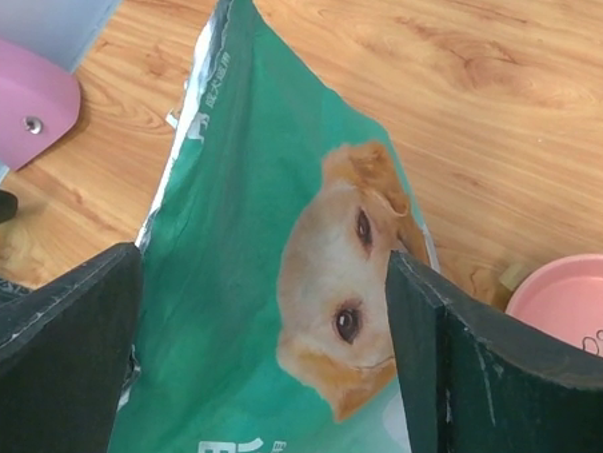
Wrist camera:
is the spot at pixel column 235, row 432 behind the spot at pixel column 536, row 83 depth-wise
no
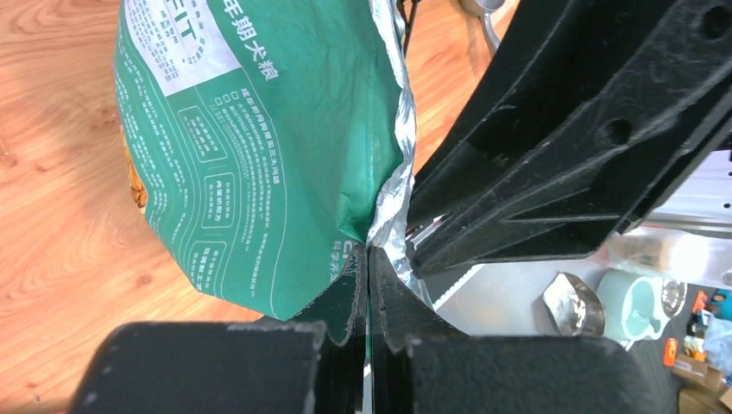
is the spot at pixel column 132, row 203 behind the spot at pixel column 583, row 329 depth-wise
no
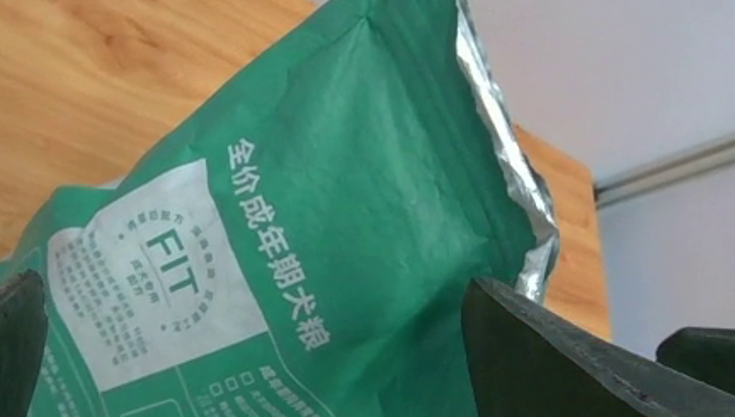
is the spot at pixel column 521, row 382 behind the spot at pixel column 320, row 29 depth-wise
no
